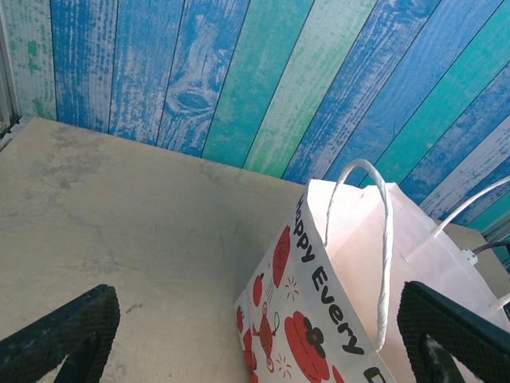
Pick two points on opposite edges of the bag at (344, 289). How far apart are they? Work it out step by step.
Actual size ≈ 26.3 cm
Edges: (242, 345), (446, 235)
Apparent size = sqrt((446 - 242)^2 + (345 - 235)^2) = 232 px
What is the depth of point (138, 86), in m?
0.56
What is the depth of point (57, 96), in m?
0.57
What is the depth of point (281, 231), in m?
0.31
